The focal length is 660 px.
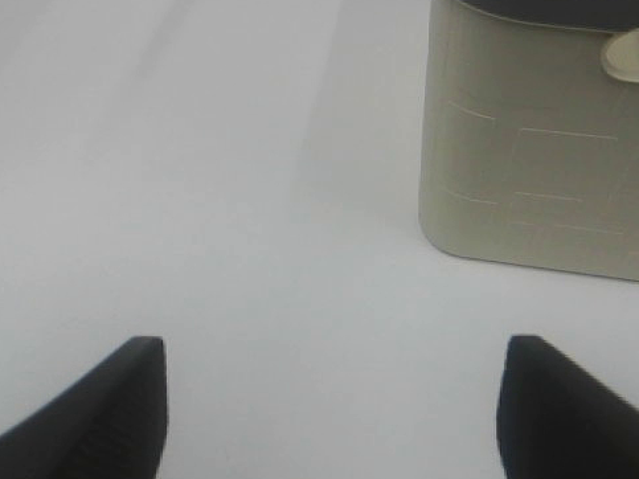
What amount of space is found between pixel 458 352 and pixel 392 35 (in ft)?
1.01

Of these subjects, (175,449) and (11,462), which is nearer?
(11,462)

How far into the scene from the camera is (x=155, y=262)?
432 mm

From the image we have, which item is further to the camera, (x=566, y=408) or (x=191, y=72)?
(x=191, y=72)

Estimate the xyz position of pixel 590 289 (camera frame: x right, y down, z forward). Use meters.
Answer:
(0.171, 0.031, 0.418)

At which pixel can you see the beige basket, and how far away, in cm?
[570, 167], 33.9 cm

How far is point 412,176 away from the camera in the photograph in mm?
477

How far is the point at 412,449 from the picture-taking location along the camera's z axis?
35.8cm

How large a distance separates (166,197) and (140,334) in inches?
4.20

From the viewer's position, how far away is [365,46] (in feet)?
1.86

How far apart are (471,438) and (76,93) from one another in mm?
394

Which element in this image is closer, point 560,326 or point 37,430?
point 37,430

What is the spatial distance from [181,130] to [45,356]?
0.20m

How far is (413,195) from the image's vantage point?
1.528 ft

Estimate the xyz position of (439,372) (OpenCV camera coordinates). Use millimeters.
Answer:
(69, 77, 385)

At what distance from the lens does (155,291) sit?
420mm

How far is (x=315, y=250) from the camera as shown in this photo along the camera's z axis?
1.436ft

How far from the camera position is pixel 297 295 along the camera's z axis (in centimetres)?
41.7
